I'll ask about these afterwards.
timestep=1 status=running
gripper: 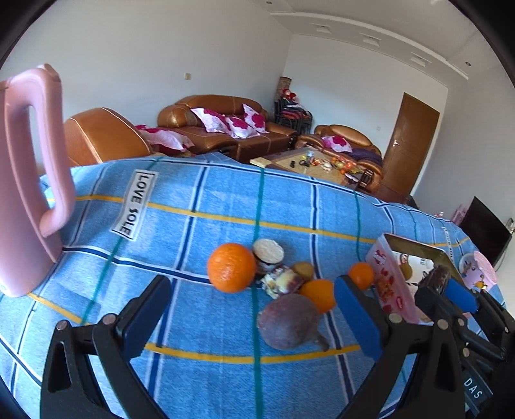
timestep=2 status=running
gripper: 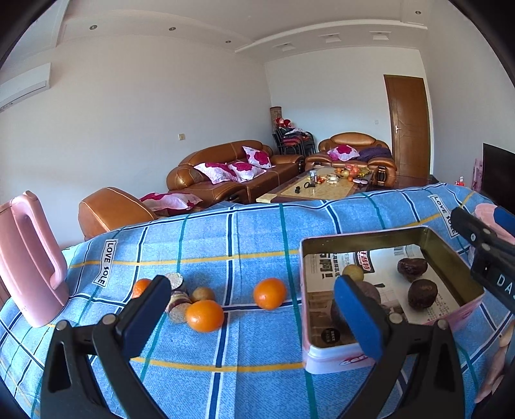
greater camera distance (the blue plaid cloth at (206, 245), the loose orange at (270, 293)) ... The blue plaid cloth
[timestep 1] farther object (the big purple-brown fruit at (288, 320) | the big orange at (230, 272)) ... The big orange
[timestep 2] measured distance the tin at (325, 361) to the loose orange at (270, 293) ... 3.8 inches
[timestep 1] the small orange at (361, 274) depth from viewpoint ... 7.8 inches
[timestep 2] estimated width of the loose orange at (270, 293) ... 1.4 inches
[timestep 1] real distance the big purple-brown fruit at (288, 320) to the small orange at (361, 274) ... 4.9 inches
